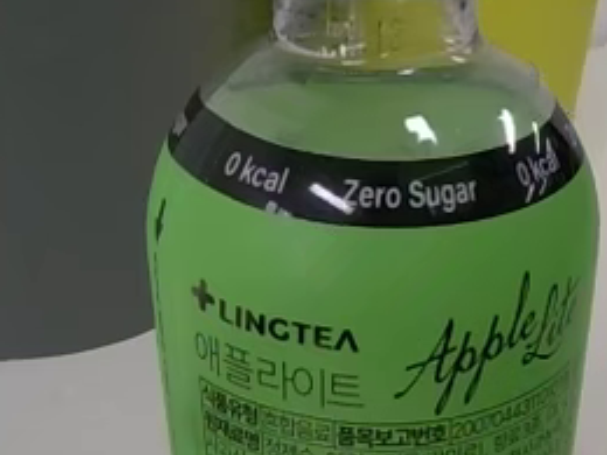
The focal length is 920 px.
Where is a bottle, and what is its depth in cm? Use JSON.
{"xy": [372, 290], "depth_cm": 10.3}
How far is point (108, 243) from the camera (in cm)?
34.3
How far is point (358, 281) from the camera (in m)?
0.10
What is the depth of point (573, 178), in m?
0.12
